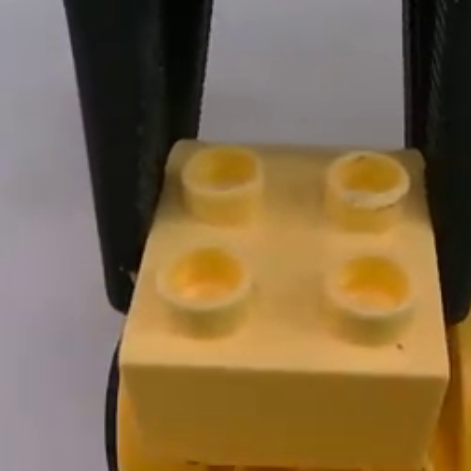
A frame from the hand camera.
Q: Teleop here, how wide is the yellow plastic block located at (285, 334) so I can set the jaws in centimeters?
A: 3.2 centimetres.
